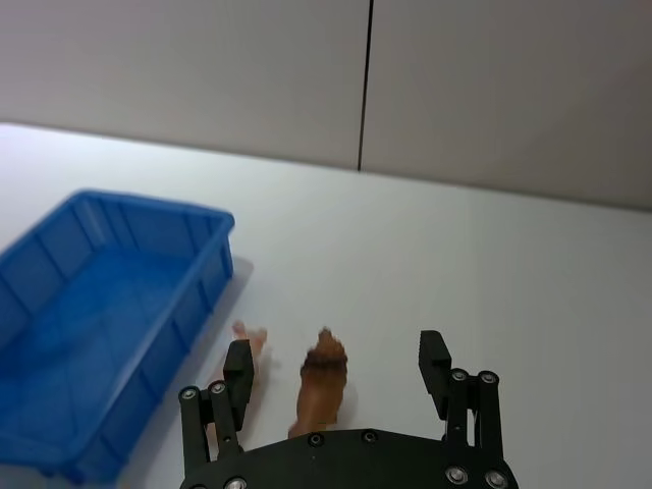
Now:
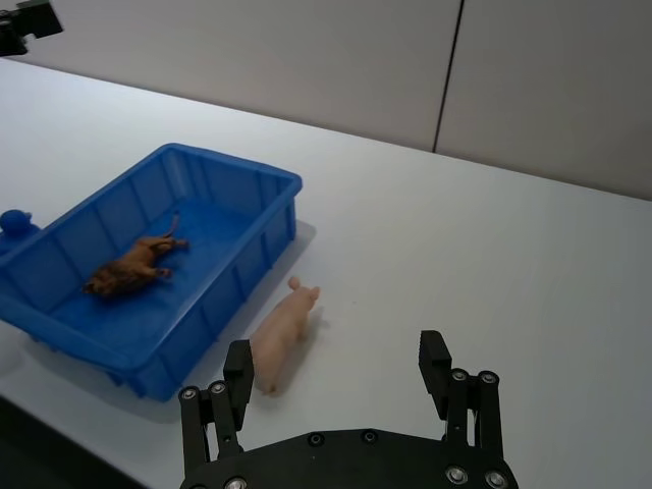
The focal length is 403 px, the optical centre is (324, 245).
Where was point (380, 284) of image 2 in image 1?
[327, 312]
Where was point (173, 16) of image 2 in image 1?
[69, 52]
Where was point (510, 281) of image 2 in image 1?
[449, 291]
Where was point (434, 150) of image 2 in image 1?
[359, 168]
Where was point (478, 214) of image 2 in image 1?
[409, 229]
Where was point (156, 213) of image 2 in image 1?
[73, 268]
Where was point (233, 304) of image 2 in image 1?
[176, 358]
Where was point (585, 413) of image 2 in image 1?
[534, 408]
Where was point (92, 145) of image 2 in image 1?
out of view
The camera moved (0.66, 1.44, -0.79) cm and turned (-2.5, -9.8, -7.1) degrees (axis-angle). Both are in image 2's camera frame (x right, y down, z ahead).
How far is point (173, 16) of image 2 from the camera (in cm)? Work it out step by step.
In image 1: (69, 52)
Lens distortion: small
Without the rotation = (69, 52) rotated by (2.5, 9.8, 7.1) degrees = (177, 22)
Parallax in y = 22 − 16 = 6 px, too small to triangulate
Estimated depth ≈ 63.0 cm
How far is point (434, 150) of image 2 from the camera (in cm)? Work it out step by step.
In image 1: (359, 168)
Lens distortion: small
Without the rotation = (359, 168) rotated by (2.5, 9.8, 7.1) degrees = (442, 156)
Parallax in x = 442 − 434 = 8 px, too small to triangulate
Estimated depth ≈ 57.3 cm
